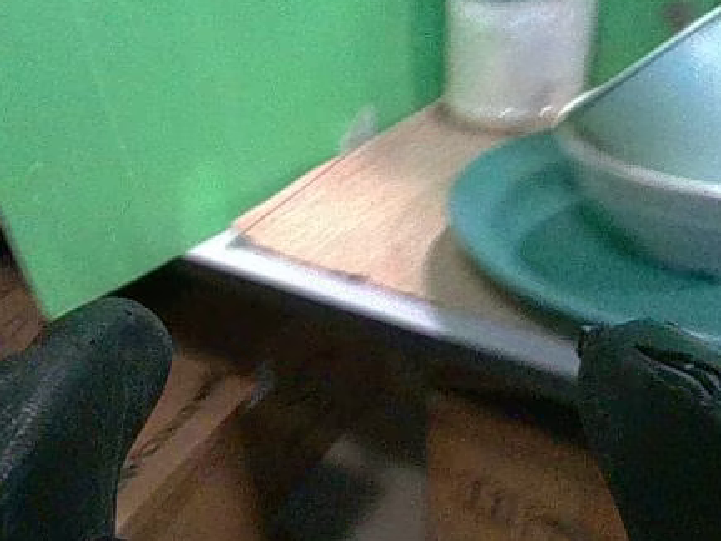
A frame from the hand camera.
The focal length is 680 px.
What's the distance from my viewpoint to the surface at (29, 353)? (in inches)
2.9 in

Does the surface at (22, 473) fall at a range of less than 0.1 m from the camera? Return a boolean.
True

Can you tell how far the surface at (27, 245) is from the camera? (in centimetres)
30.9 cm

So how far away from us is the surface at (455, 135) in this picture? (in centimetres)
48.6 cm

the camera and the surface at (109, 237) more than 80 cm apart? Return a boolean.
False

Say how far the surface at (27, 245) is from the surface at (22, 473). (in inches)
11.1 in

